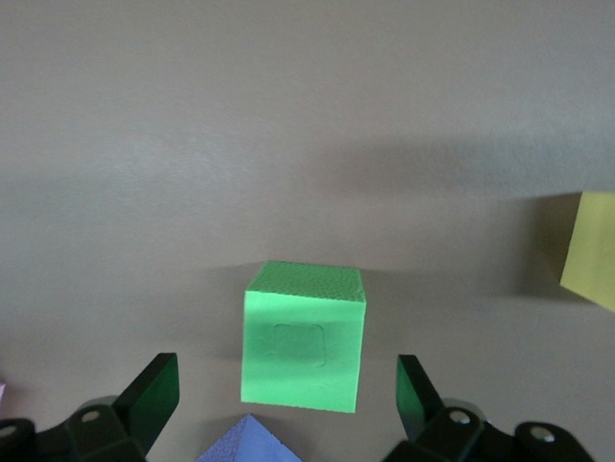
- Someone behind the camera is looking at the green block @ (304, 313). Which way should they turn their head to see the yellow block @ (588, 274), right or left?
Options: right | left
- right
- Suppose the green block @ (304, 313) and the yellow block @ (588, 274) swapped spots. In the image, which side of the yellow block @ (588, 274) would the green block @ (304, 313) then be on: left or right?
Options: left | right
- right
